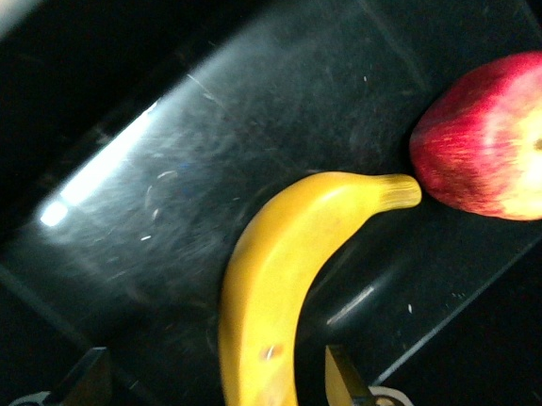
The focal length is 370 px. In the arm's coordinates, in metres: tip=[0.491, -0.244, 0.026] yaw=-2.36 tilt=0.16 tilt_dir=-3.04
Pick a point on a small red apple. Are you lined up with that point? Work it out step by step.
Small red apple: at (476, 142)
Where the gripper would land: (217, 332)
Error right in the picture ≈ 0.110 m
Error up in the picture ≈ 0.092 m
Picture right, in the arm's axes = (cos(yaw), sin(yaw)) = (cos(-2.36), sin(-2.36)) = (-0.710, -0.704)
Picture up, in the arm's axes = (-sin(yaw), cos(yaw)) = (0.704, -0.710)
Move = error right × picture right + error up × picture up = 0.110 × (-0.710, -0.704) + 0.092 × (0.704, -0.710) = (-0.013, -0.143) m
Goal = tip + move = (0.491, -0.244) + (-0.013, -0.143) = (0.478, -0.387) m
Distance to move = √((-0.013)² + (-0.143)²) = 0.144 m
Lined up (within 0.02 m)? 0.144 ≥ 0.02, so no
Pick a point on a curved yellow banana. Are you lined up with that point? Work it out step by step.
Curved yellow banana: at (279, 255)
Where the gripper would land: (217, 332)
Error right in the picture ≈ 0.029 m
Error up in the picture ≈ 0.043 m
Picture right, in the arm's axes = (cos(yaw), sin(yaw)) = (cos(-2.36), sin(-2.36)) = (-0.710, -0.704)
Picture up, in the arm's axes = (-sin(yaw), cos(yaw)) = (0.704, -0.710)
Move = error right × picture right + error up × picture up = 0.029 × (-0.710, -0.704) + 0.043 × (0.704, -0.710) = (0.010, -0.051) m
Goal = tip + move = (0.491, -0.244) + (0.010, -0.051) = (0.501, -0.295) m
Distance to move = √(0.010² + (-0.051)²) = 0.052 m
Lined up (within 0.02 m)? 0.052 ≥ 0.02, so no
